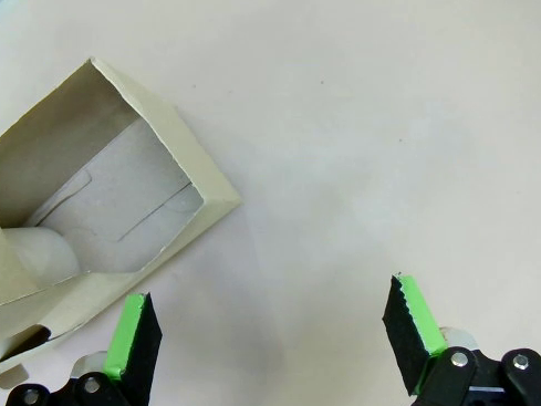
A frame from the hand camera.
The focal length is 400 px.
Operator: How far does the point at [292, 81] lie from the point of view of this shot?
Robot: Approximately 24.2 cm.
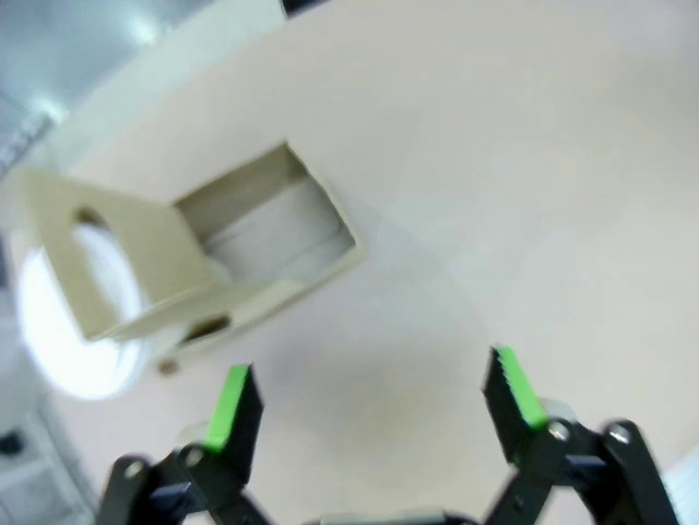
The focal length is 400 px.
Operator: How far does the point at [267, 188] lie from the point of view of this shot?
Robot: Approximately 31.4 cm.
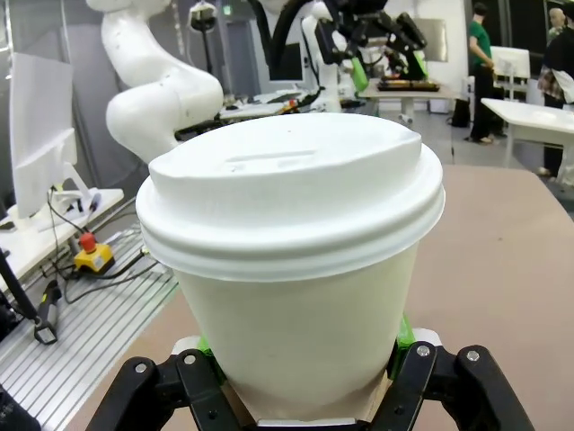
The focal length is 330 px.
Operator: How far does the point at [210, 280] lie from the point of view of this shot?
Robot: Approximately 6.9 cm.
